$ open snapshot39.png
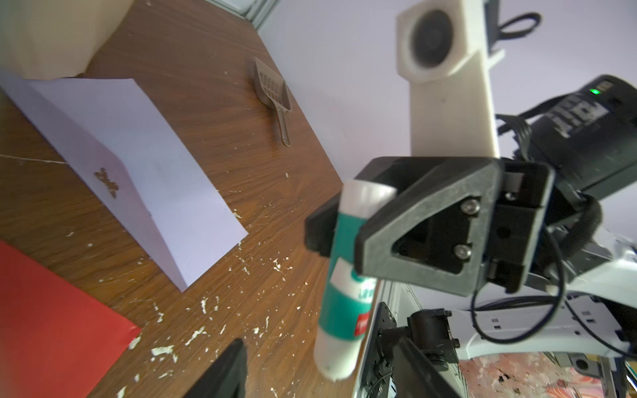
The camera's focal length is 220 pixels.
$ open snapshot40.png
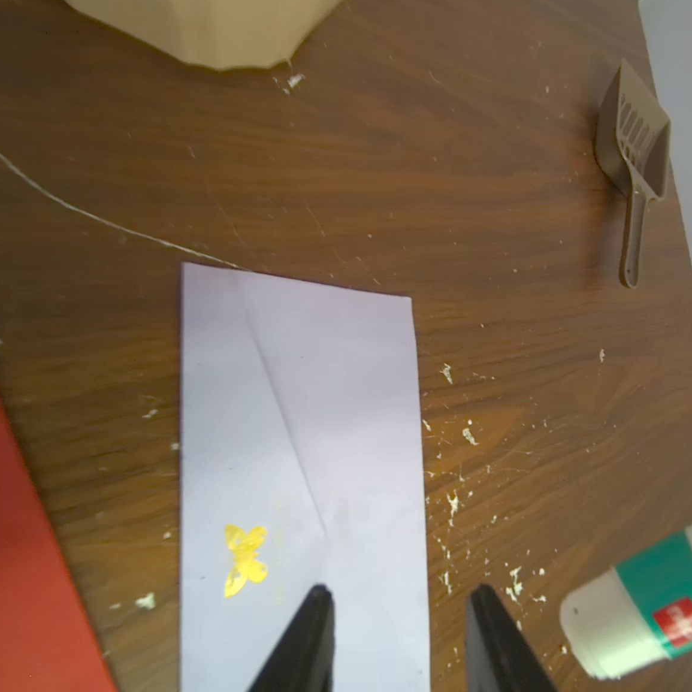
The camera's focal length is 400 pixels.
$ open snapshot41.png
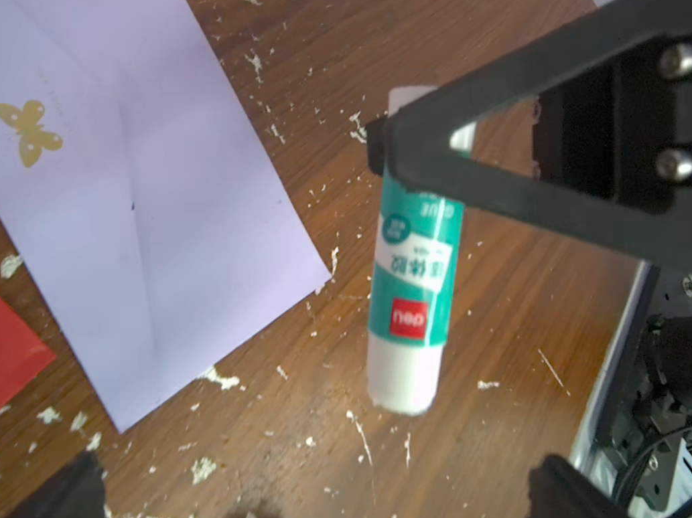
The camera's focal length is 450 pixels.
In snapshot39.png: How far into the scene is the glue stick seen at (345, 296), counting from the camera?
Looks like 4 inches.
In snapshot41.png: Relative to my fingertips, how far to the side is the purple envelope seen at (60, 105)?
For the purple envelope seen at (60, 105): 4 inches left.
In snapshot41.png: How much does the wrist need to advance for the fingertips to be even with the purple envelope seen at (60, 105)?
About 5 inches along the axis.
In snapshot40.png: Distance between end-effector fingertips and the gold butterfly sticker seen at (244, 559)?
My estimate: 4 inches.
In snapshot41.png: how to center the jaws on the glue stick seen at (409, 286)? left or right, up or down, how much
Translate 1 inch right and 1 inch up.
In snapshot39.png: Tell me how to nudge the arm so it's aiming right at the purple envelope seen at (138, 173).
That's 8 inches left and 1 inch up.
